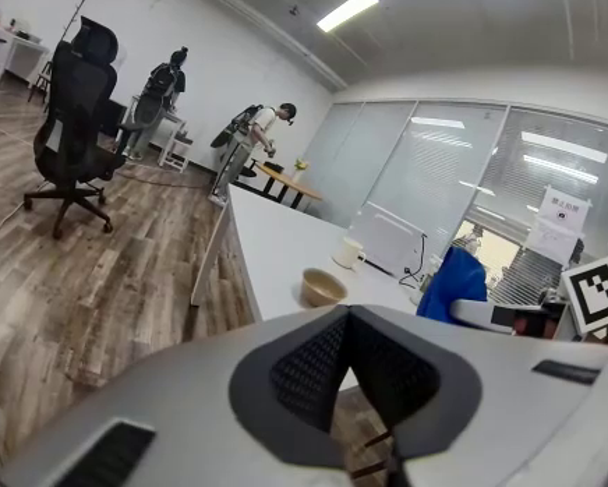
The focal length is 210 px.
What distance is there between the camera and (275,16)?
2204mm

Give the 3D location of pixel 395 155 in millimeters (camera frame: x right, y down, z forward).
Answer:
(1030, -987, 2095)

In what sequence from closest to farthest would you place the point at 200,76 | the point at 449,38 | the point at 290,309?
the point at 290,309
the point at 449,38
the point at 200,76

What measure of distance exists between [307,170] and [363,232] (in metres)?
2.845

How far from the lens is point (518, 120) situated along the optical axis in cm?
102.6

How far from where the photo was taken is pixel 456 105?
1546mm

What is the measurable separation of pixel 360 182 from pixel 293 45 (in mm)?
2697

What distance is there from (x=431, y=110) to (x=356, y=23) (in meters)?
2.006

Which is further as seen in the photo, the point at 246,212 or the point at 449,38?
the point at 449,38

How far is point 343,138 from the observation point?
295.3cm

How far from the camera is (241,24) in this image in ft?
7.714

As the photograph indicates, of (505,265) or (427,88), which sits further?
(427,88)

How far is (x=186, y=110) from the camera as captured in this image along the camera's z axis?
279.0 cm

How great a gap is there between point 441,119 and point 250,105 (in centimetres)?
301.4

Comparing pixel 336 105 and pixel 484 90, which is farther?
pixel 336 105

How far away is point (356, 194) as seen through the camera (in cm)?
243.9

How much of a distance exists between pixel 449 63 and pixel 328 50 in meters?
2.234

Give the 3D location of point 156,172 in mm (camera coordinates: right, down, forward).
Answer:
(-1993, -855, 2484)

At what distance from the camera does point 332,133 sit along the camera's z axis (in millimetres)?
3255

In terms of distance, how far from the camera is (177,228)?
5.944 feet

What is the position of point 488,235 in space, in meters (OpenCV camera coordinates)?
(1.354, -0.005, 1.212)

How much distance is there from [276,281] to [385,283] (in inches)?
19.85

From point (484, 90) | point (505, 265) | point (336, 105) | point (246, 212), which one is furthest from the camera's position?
point (336, 105)
